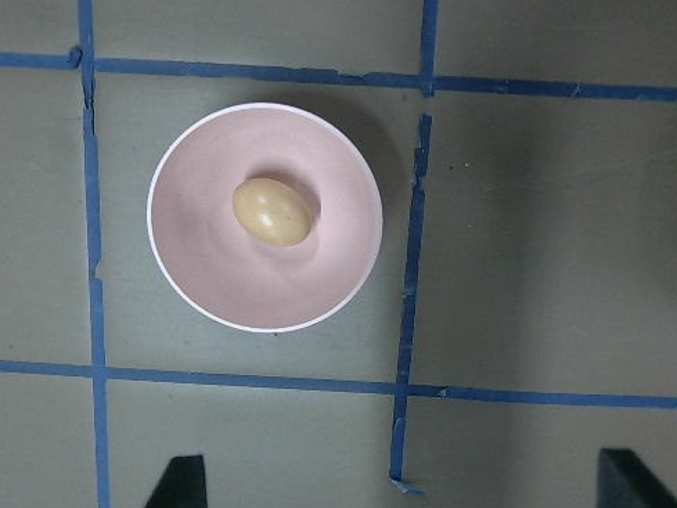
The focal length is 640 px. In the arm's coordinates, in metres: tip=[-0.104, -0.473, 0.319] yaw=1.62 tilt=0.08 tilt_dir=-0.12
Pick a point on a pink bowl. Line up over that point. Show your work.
Pink bowl: pixel (252, 285)
Where the gripper would land: (373, 255)
Error right in the image ~ -0.086 m
Error up in the image ~ -0.029 m
Image right, in the arm's axes = (cos(yaw), sin(yaw)) = (cos(1.62), sin(1.62)) = (-0.049, 0.999)
Image up, in the arm's axes = (-sin(yaw), cos(yaw)) = (-0.999, -0.049)
Move = error right * image right + error up * image up = -0.086 * (-0.049, 0.999) + (-0.029) * (-0.999, -0.049) = (0.033, -0.084) m
Target = tip + move = (-0.104, -0.473) + (0.033, -0.084) = (-0.071, -0.557) m
Distance to move = sqrt(0.033**2 + (-0.084)**2) = 0.090 m
Lined up before the move (within 0.02 m)? 0.090 >= 0.02, so no
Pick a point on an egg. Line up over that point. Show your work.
Egg: pixel (270, 211)
Where the gripper would land: (373, 255)
Error right in the image ~ -0.069 m
Error up in the image ~ 0.026 m
Image right, in the arm's axes = (cos(yaw), sin(yaw)) = (cos(1.62), sin(1.62)) = (-0.049, 0.999)
Image up, in the arm's axes = (-sin(yaw), cos(yaw)) = (-0.999, -0.049)
Move = error right * image right + error up * image up = -0.069 * (-0.049, 0.999) + 0.026 * (-0.999, -0.049) = (-0.023, -0.070) m
Target = tip + move = (-0.104, -0.473) + (-0.023, -0.070) = (-0.127, -0.543) m
Distance to move = sqrt((-0.023)**2 + (-0.070)**2) = 0.074 m
Lined up before the move (within 0.02 m)? 0.074 >= 0.02, so no
